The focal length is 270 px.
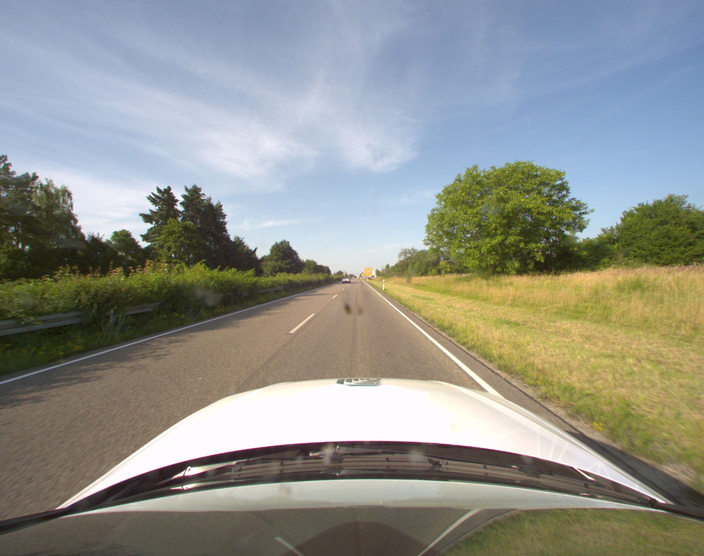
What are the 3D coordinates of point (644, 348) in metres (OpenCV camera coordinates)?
(5.86, 1.40, 5.43)

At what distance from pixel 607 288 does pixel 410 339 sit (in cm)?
1002

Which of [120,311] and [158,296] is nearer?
[120,311]

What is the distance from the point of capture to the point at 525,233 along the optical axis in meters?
22.6

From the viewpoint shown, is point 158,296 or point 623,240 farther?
point 623,240

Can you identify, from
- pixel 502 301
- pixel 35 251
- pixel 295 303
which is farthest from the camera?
pixel 35 251

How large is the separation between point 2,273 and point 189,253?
2088 centimetres

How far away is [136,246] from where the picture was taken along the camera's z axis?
33462mm

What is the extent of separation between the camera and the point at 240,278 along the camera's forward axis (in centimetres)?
1551

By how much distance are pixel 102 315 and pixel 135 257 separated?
102 ft

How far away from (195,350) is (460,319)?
741 cm

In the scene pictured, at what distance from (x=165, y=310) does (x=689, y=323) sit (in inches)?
569

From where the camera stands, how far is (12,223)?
20.6m

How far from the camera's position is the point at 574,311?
9.35m

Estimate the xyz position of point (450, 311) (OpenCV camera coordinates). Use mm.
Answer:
(4065, 1353, 11261)

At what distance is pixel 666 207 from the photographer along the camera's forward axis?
2482 centimetres

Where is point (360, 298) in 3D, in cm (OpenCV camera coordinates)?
(63, 142, 1917)

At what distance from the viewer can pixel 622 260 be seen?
24664 millimetres

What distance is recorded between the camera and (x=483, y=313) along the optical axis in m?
10.9

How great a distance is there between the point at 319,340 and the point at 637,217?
117 feet

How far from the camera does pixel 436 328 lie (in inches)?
316

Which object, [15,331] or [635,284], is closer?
[15,331]

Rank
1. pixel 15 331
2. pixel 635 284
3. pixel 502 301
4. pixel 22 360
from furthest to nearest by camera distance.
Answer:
pixel 502 301
pixel 635 284
pixel 15 331
pixel 22 360
